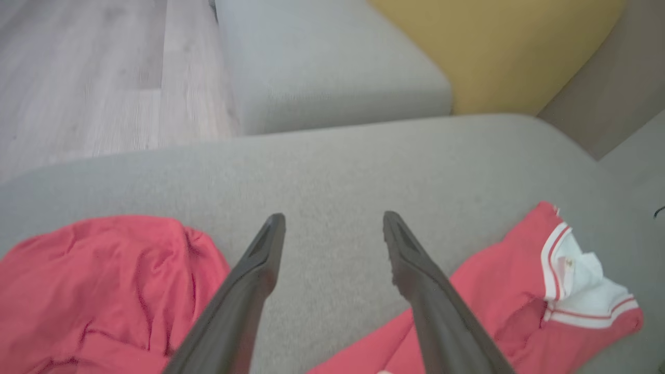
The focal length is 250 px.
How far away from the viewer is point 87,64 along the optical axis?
1.016 meters

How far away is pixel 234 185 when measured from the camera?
0.321 metres

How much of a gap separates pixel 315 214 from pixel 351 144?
158mm

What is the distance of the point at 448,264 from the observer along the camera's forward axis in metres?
0.296

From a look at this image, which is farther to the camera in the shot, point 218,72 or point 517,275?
point 218,72

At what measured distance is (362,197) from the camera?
33.7 centimetres

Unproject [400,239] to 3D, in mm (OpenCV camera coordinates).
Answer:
(24, 15, 89)

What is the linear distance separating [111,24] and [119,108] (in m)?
0.767

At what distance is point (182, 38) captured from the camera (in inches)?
50.01

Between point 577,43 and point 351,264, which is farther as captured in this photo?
point 577,43

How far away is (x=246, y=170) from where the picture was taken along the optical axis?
34.2 cm

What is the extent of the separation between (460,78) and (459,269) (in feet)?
2.195

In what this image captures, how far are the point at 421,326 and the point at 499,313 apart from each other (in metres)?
0.255

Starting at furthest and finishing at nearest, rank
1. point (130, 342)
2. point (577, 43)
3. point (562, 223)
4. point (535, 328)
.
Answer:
point (577, 43) → point (562, 223) → point (535, 328) → point (130, 342)

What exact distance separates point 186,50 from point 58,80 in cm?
52.7

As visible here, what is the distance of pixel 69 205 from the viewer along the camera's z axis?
27.7cm

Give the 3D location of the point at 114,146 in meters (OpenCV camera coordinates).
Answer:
(-0.699, -0.167, 0.792)

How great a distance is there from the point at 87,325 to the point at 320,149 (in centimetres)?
32.3

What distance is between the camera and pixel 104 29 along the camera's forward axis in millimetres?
1206

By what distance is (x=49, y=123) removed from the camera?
797 millimetres

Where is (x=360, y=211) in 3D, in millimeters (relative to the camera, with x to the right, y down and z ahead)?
(37, 17, 322)

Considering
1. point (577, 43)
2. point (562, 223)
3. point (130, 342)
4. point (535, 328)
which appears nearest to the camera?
point (130, 342)

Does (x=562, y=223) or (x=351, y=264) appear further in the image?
(x=562, y=223)
